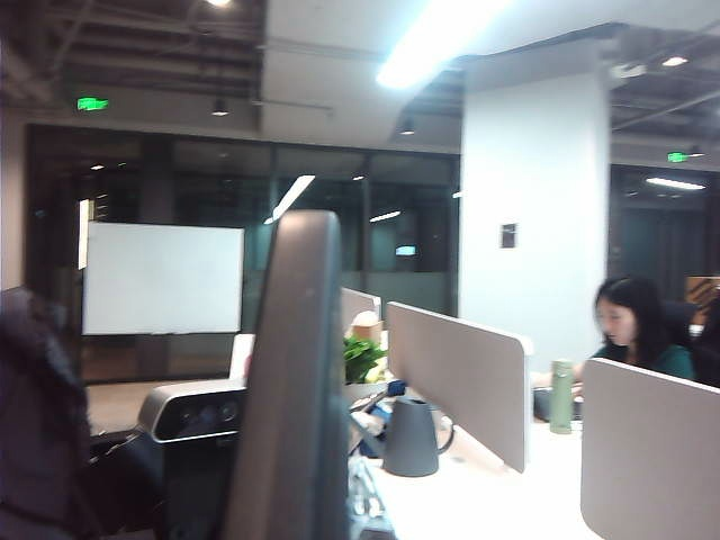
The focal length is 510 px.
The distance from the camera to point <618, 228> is 5.48 m.
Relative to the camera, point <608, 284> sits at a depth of 1.96 m.
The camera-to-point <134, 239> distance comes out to 3.85 m.
